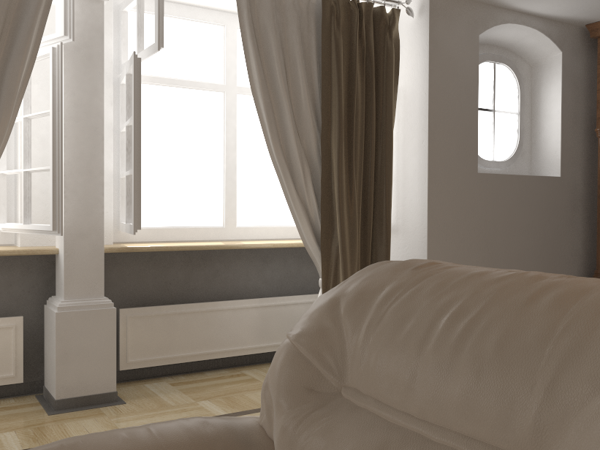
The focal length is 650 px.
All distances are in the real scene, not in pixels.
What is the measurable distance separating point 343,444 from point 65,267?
8.28 feet

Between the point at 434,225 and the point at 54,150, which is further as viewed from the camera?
the point at 434,225

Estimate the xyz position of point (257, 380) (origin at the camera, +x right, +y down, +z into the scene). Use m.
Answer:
(-0.25, 0.92, 3.83)

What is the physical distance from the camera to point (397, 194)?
13.3 ft

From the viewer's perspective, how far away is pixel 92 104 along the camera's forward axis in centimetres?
332

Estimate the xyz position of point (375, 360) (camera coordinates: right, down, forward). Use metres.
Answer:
(0.13, 0.24, 1.16)

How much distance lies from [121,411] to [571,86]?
11.7 feet

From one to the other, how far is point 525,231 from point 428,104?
45.0 inches

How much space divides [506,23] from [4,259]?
332cm

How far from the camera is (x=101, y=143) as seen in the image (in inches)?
132

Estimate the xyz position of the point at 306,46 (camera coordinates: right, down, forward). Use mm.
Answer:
(36, -986, 3571)

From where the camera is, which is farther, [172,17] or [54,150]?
[172,17]

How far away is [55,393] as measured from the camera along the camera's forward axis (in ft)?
10.6

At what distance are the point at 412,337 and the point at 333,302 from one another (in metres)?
0.26

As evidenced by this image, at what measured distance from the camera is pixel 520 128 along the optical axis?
4554mm

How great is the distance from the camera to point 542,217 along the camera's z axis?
435 cm

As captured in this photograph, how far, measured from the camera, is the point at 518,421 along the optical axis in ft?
2.92

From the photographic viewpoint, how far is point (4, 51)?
2822mm

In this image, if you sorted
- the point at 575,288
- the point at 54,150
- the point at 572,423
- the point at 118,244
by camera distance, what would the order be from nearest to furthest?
the point at 572,423 → the point at 575,288 → the point at 54,150 → the point at 118,244

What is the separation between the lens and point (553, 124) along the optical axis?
4488 mm

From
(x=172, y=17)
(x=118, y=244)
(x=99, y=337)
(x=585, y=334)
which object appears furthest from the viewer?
(x=172, y=17)

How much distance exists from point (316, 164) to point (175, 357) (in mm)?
1417

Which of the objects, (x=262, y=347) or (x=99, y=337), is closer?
(x=99, y=337)
